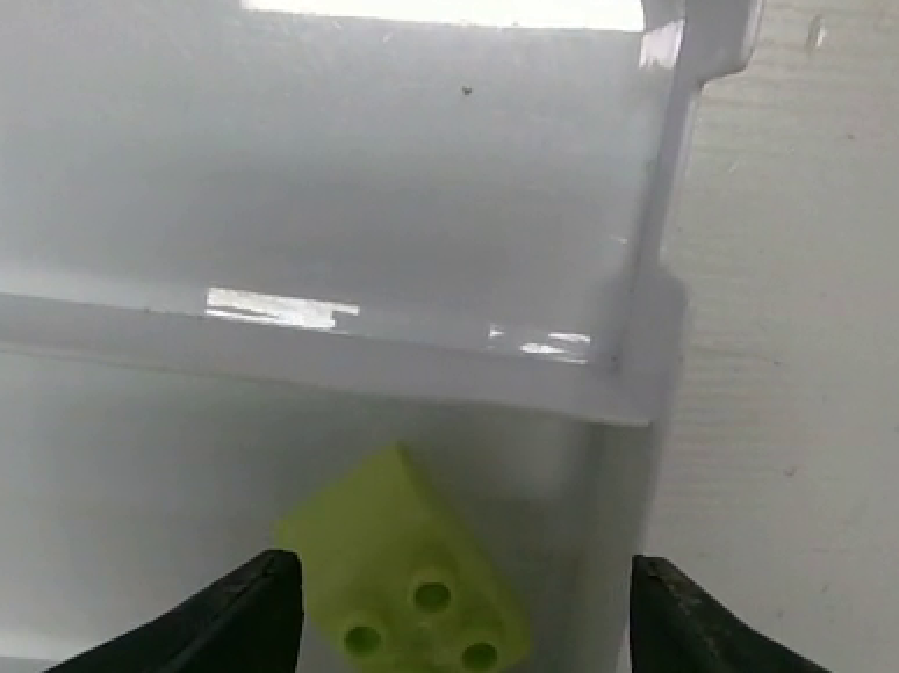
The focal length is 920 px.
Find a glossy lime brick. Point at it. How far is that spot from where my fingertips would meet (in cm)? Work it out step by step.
Where the fingertips would meet: at (460, 575), depth ≈ 14.9 cm
Glossy lime brick: at (405, 592), depth ≈ 17.3 cm
Ahead = object depth - fingertip depth = 17.3 - 14.9 = 2.4 cm
Right of the fingertips ≈ -1.1 cm
Down from the fingertips ≈ 0.6 cm
Total distance = √(ahead² + right² + down²) = √(2.4² + (-1.1)² + 0.6²) = 2.7 cm
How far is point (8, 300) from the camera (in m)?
0.169
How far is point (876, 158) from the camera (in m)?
0.172
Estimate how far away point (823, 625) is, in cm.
20.9
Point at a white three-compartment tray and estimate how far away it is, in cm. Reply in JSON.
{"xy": [173, 210], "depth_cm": 16.5}
